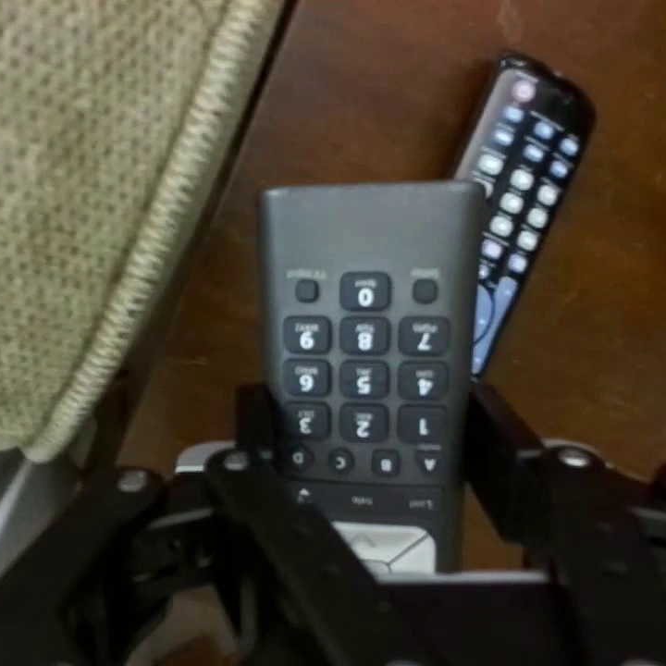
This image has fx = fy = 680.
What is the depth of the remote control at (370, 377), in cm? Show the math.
Physical size: about 4.6 cm
Endpoints: (267, 377), (469, 377)
Apparent size = 469 - 267 = 202 px
Depth = focal length * physical size / apparent size = 680 * 4.6 / 202 = 15.5 cm
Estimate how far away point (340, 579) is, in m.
0.087
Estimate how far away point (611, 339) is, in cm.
31.6
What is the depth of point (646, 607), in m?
0.080
